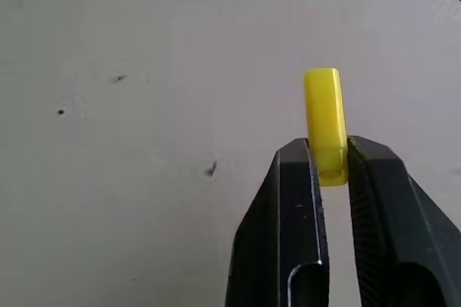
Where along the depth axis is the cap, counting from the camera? 96mm or so.
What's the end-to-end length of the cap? Maybe 31mm.
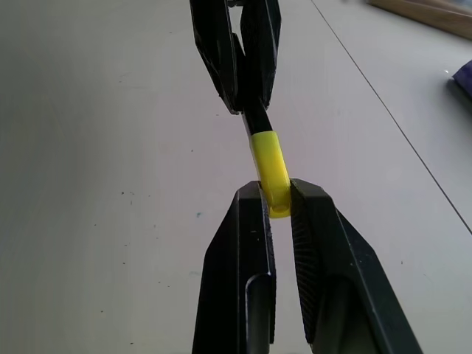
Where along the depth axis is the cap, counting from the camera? 103mm or so.
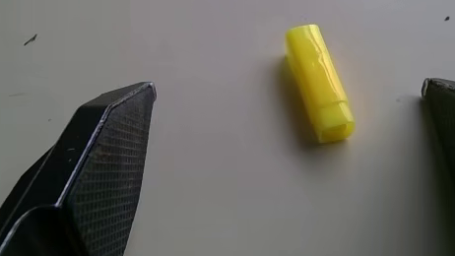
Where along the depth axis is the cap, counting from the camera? 96mm or so.
